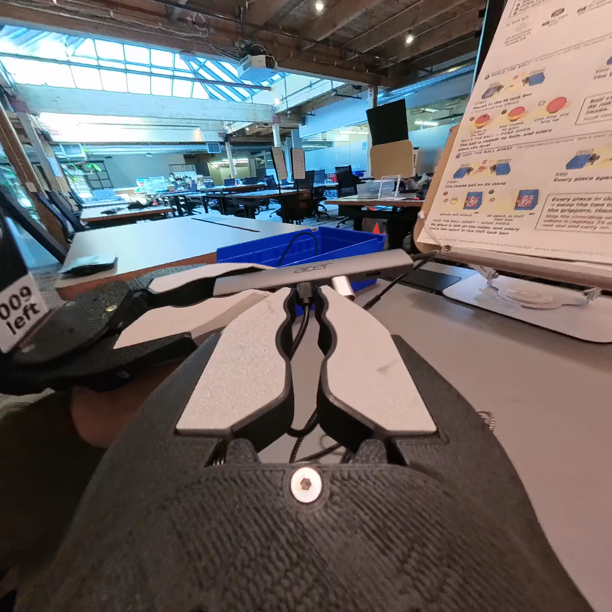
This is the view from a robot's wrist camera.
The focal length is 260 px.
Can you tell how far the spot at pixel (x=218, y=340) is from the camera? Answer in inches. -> Depth: 3.6in.
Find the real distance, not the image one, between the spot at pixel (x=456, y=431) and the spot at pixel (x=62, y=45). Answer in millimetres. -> Just about 7128mm.
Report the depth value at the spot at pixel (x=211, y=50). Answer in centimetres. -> I'd estimate 440.5cm.
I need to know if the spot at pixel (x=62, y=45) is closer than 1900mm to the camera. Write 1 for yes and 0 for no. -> 0
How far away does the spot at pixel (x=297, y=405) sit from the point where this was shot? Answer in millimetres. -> The spot at pixel (x=297, y=405) sits about 279mm away.
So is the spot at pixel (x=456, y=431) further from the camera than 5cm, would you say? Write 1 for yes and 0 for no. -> 1
